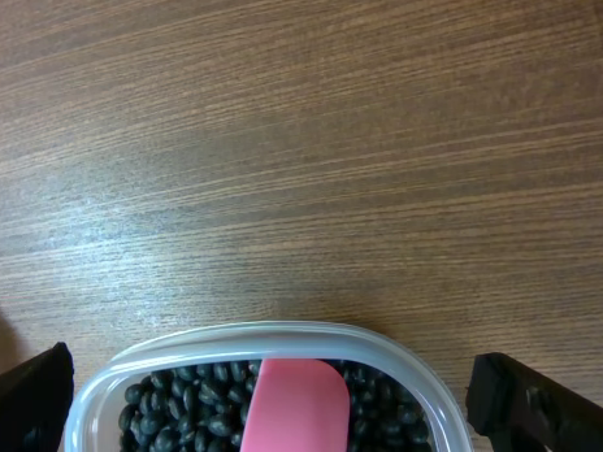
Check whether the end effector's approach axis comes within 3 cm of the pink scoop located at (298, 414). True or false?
false

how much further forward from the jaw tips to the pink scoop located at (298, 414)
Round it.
approximately 0.03 m

